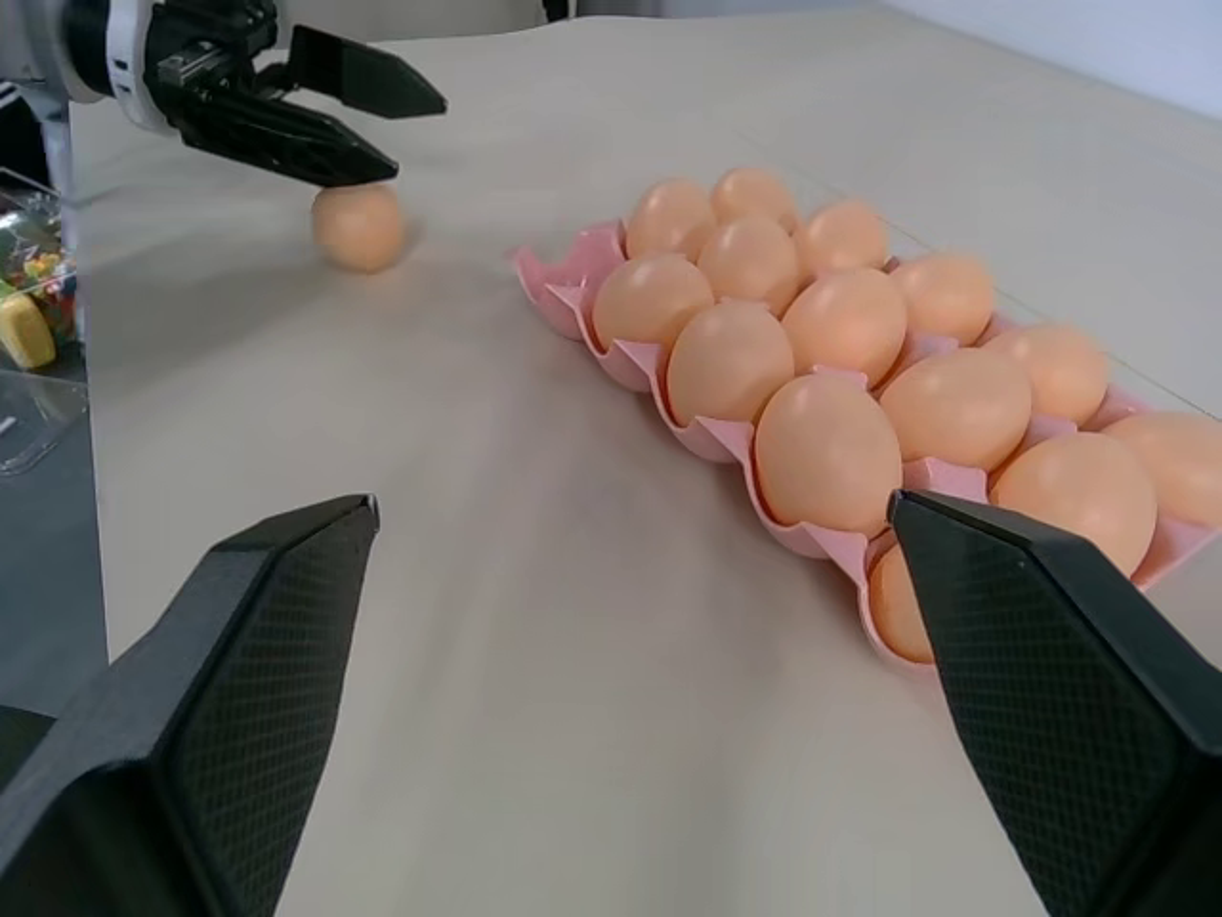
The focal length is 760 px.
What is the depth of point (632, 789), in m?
0.183
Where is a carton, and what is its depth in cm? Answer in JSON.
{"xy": [554, 287], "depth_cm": 29.1}
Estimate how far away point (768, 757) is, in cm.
19.0
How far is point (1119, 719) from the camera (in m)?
0.061
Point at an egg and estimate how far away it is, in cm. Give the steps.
Pixel: (358, 228)
Edges: (313, 235), (410, 225)
Span in pixels = √((410 - 313)² + (235 - 225)²) = 98 px
Real span ≈ 4.3 cm
Distance from the camera = focal length × real span / span in pixels = 760 × 4.3 / 98 = 33.3 cm
